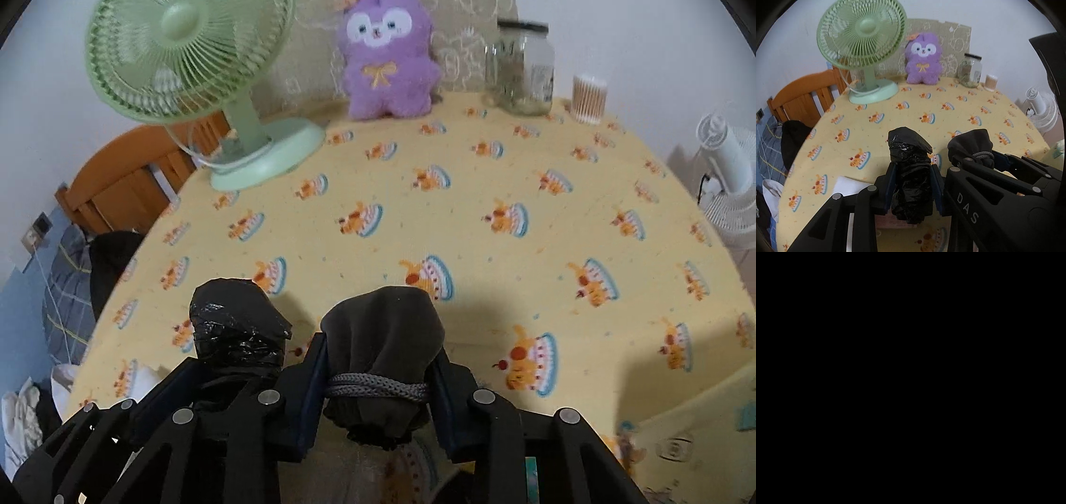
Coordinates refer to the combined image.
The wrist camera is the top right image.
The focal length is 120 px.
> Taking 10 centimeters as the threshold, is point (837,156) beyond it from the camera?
Yes
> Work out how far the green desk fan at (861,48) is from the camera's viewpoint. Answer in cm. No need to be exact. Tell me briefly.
18 centimeters from the camera.
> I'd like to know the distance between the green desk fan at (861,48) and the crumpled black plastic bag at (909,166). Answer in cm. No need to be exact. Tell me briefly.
~25 centimeters
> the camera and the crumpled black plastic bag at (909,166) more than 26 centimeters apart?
No
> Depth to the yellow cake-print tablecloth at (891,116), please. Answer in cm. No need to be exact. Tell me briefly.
It's 27 centimeters away.
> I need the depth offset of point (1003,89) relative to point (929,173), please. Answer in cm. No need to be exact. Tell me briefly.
Around 40 centimeters, I think.
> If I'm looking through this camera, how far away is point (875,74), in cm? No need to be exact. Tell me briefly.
It's about 48 centimeters away.
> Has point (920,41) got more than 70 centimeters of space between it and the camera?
No
